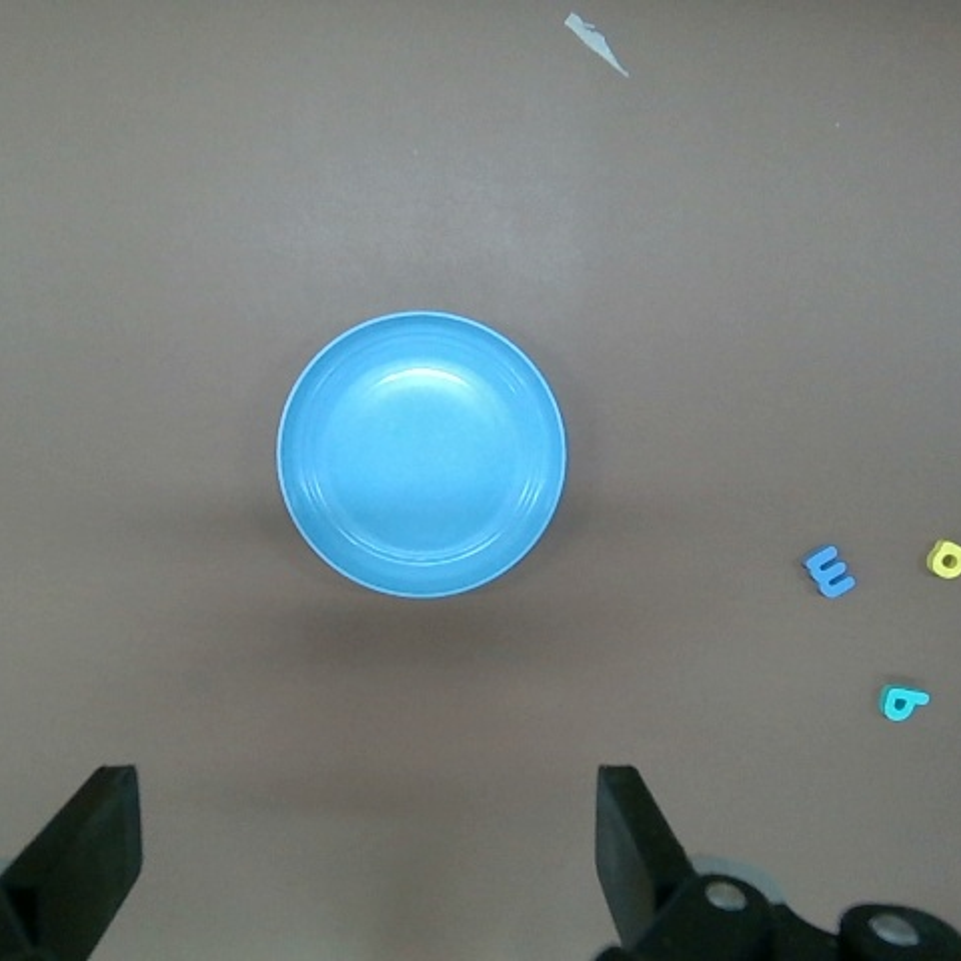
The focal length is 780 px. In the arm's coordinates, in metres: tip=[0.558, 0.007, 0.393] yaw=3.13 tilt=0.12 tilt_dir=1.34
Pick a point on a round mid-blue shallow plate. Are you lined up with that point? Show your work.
Round mid-blue shallow plate: at (423, 451)
Spot straight below the gripper: (418, 463)
Offset right in the picture ≈ 0.004 m
Offset up in the picture ≈ 0.008 m
Picture right, in the arm's axes = (cos(yaw), sin(yaw)) = (cos(3.13), sin(3.13)) = (-1.000, 0.012)
Picture up, in the arm's axes = (-sin(yaw), cos(yaw)) = (-0.012, -1.000)
Move = offset right * picture right + offset up * picture up = 0.004 * (-1.000, 0.012) + 0.008 * (-0.012, -1.000) = (-0.004, -0.008) m
Target = tip + move = (0.558, 0.007) + (-0.004, -0.008) = (0.554, -0.001) m
Length of the move = sqrt((-0.004)^2 + (-0.008)^2) = 0.009 m
Lined up (within 0.02 m)? 0.009 < 0.02, so yes
